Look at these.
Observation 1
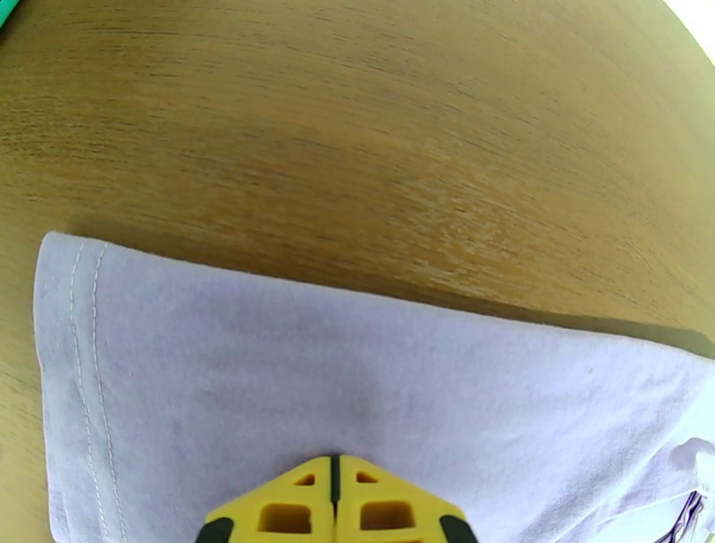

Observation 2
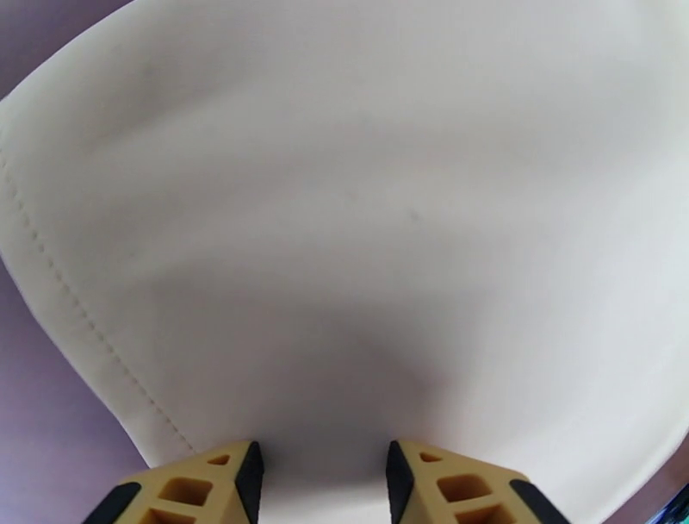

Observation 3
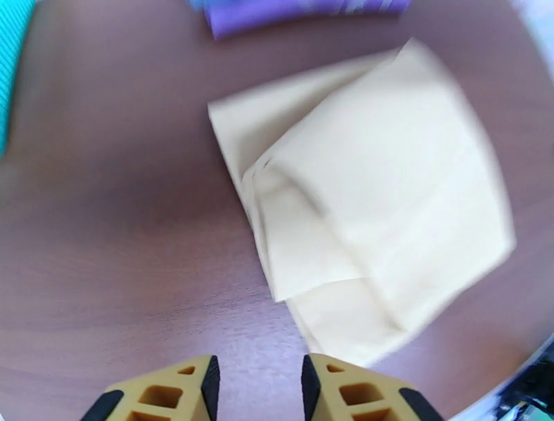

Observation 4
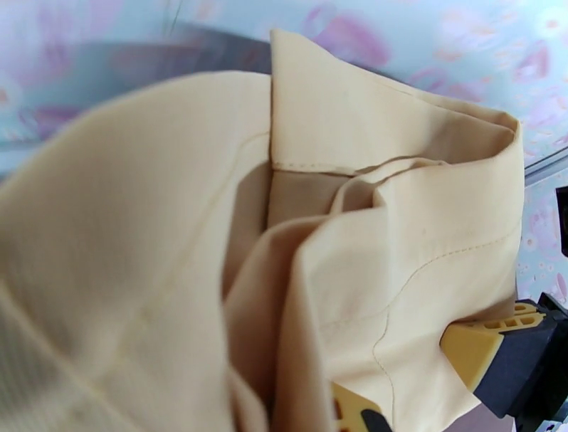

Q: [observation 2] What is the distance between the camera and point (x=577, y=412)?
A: 3.6 inches.
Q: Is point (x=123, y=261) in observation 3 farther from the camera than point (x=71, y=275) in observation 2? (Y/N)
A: Y.
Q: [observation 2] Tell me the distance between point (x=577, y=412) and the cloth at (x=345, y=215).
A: 3.9 inches.
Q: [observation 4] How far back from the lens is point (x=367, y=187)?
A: 4.2 inches.
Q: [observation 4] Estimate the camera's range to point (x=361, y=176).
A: 4.3 inches.
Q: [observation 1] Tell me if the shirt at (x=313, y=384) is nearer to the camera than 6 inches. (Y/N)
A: Y.
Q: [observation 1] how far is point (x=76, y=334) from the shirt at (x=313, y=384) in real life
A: 2.5 inches.
